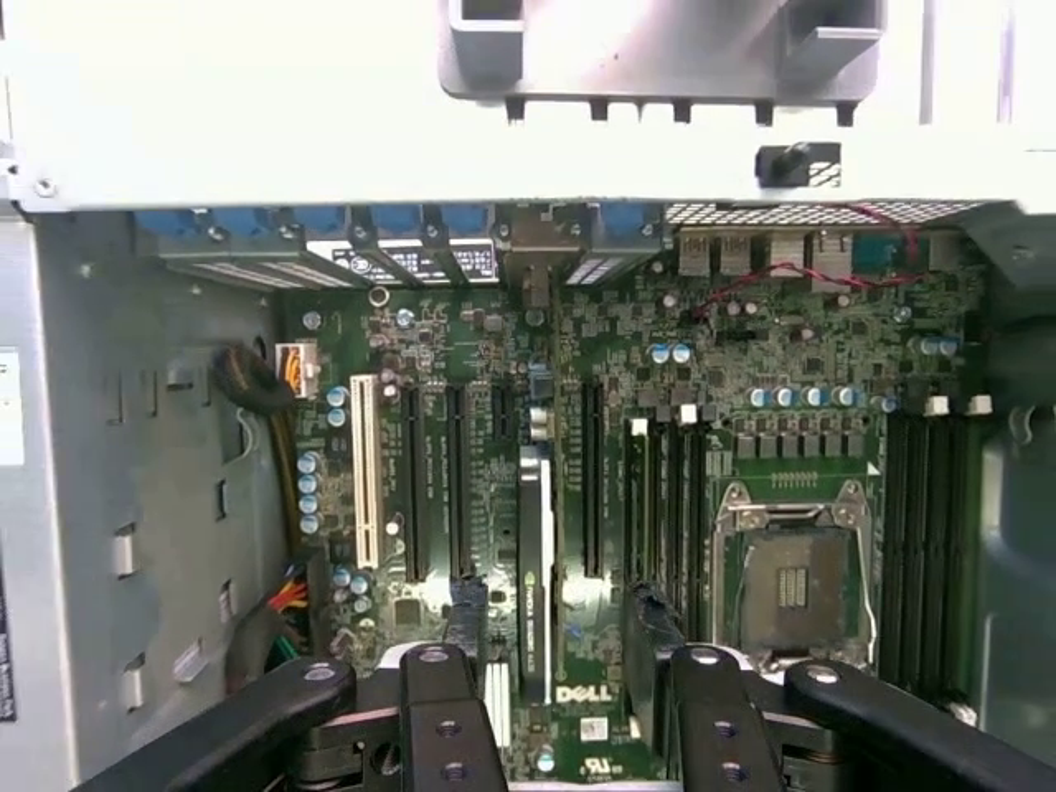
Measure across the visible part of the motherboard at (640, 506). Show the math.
Physical size: about 28.6 cm
Opposite edges: (302, 532), (916, 485)
Size in pixels = sqrt((916 - 302)^2 + (532 - 485)^2) = 616 px
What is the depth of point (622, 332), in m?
0.297
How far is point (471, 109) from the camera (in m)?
0.305
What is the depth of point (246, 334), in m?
0.262
